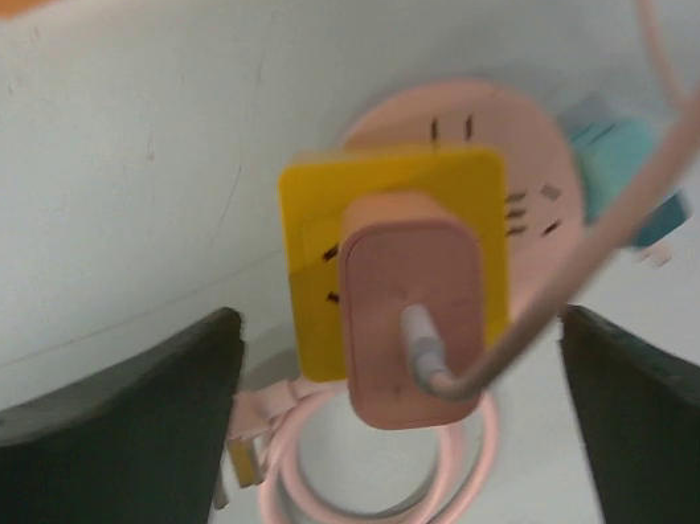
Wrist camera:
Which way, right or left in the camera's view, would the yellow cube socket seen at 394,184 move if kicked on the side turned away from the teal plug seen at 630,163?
right

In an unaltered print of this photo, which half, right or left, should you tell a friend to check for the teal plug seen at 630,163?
right

